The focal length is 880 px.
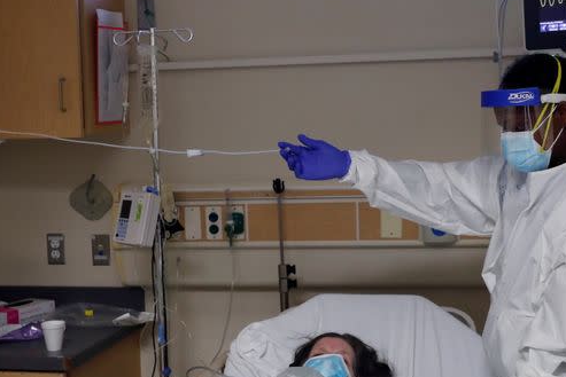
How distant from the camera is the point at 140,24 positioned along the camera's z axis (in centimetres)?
315

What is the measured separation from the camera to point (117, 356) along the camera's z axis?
3020mm

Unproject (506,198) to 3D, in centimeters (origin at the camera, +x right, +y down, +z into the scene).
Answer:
(60, 3, 235)

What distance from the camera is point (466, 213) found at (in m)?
2.49

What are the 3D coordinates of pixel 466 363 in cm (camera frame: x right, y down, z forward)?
(52, 50, 249)

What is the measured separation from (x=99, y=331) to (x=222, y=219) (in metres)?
0.57

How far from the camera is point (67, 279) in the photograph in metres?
3.27

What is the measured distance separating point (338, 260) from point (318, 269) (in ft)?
0.26

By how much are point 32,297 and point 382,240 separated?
1.33 meters

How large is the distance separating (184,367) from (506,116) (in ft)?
5.42

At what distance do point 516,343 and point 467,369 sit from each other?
17.8 inches

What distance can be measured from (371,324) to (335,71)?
928mm

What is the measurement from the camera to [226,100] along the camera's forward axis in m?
3.12

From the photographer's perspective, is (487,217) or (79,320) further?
(79,320)

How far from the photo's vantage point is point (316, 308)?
266 cm

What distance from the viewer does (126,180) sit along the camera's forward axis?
3.19 meters

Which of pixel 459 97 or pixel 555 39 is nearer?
pixel 555 39

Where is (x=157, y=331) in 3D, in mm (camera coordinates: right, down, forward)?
(-414, 475, 2893)

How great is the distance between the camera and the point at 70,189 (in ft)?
10.6

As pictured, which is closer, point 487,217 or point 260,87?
point 487,217

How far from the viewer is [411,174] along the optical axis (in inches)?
97.5
